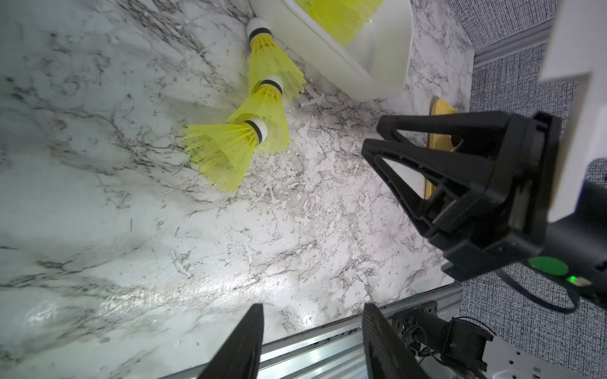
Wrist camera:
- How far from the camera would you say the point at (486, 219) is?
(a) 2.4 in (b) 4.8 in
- b
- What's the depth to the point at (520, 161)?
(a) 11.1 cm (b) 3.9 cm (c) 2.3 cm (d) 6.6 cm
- a
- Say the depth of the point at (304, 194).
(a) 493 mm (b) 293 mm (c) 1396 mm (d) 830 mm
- b
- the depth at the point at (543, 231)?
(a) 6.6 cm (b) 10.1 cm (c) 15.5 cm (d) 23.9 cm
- b
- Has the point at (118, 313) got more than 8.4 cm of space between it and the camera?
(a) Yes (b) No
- a
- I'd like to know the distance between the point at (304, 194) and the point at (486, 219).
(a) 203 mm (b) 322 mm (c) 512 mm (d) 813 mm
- a
